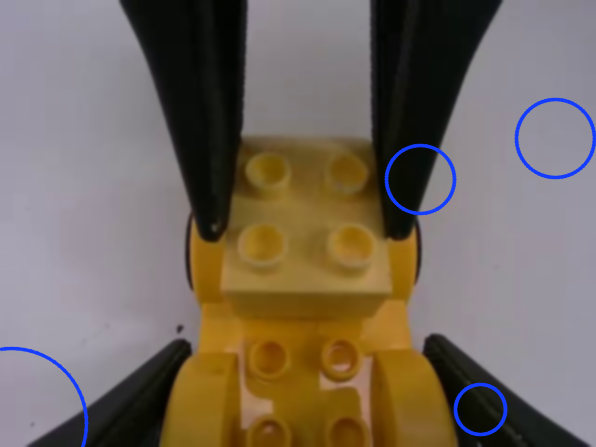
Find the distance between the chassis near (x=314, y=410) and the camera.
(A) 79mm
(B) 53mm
(A)
